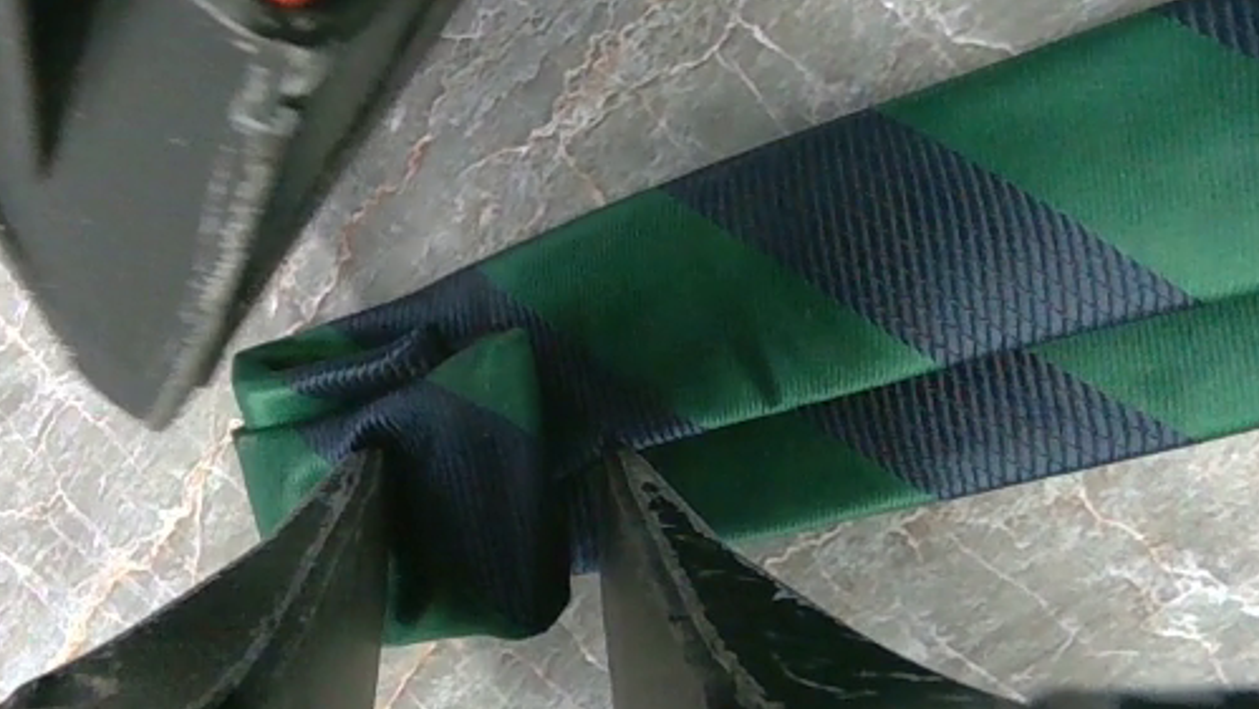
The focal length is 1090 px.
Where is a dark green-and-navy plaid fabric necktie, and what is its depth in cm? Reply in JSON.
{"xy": [1194, 233], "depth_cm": 11.4}
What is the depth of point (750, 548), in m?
0.147
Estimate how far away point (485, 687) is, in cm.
16.5
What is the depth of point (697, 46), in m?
0.145
